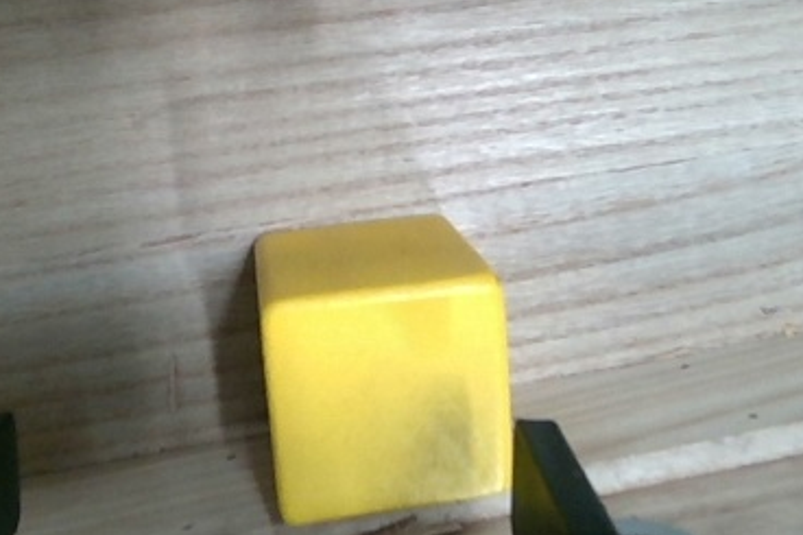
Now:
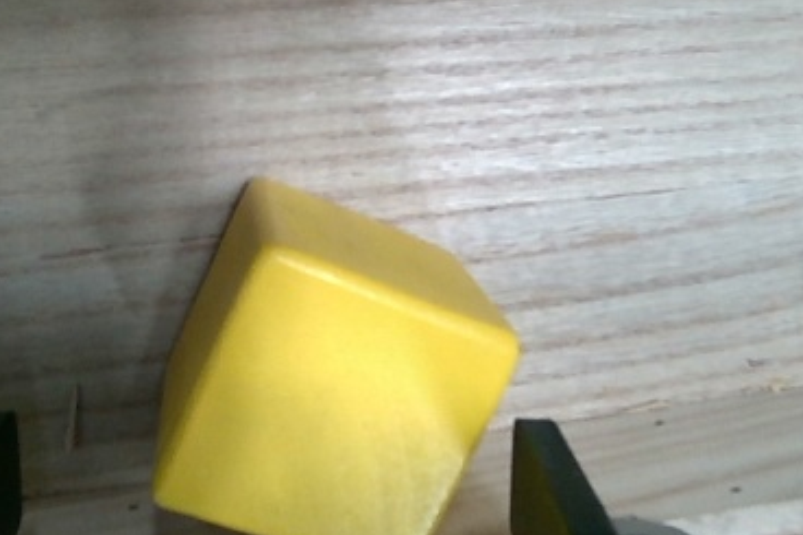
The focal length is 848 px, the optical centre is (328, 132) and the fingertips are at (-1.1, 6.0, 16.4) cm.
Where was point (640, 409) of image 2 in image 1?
[667, 356]
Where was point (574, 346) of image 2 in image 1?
[606, 302]
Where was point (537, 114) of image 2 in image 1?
[562, 100]
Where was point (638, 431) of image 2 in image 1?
[666, 374]
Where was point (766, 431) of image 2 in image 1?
[781, 368]
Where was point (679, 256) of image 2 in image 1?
[694, 218]
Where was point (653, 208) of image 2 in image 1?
[668, 177]
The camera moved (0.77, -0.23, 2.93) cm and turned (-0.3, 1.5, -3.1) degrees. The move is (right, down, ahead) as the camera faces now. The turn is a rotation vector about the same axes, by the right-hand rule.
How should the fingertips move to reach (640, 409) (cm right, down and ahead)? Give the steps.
In image 1: (667, 356)
Lens distortion: small
Without the rotation = (667, 356) rotated by (0.3, -1.5, 3.1) degrees = (629, 366)
Parallax in y = 366 - 409 = -43 px
Pixels from centre = 366 - 132 = 234 px
Depth = (focal length * move down - pixels from centre * move ahead) / parallax = (848 * (-0.23) - 234 * 2.93) / (-43) = (-195.04 - 685.62) / (-43) = -880.66 / (-43) = 20.5 cm
Right of the camera = (x - centre x) * depth / focal length = (640 - 328) * 20.5 / 848 = 7.5 cm
Down from the camera = (y - centre y) * depth / focal length = (409 - 132) * 20.5 / 848 = 6.7 cm
Offset = (right, down, depth) - fingertips = (7.5, 6.7, 20.5) - (-1.1, 6.0, 16.4) = (8.6, 0.7, 4.1) cm
Between the fingers? no
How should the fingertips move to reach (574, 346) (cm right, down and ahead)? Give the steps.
In image 1: (606, 302)
Lens distortion: small
Without the rotation = (606, 302) rotated by (0.3, -1.5, 3.1) degrees = (572, 310)
Parallax in y = 310 - 346 = -36 px
Pixels from centre = 310 - 132 = 178 px
Depth = (focal length * move down - pixels from centre * move ahead) / parallax = (848 * (-0.23) - 178 * 2.93) / (-36) = (-195.04 - 521.54) / (-36) = -716.58 / (-36) = 19.9 cm
Right of the camera = (x - centre x) * depth / focal length = (574 - 328) * 19.9 / 848 = 5.8 cm
Down from the camera = (y - centre y) * depth / focal length = (346 - 132) * 19.9 / 848 = 5.0 cm
Offset = (right, down, depth) - fingertips = (5.8, 5.0, 19.9) - (-1.1, 6.0, 16.4) = (6.9, -1.0, 3.5) cm
Between the fingers? no
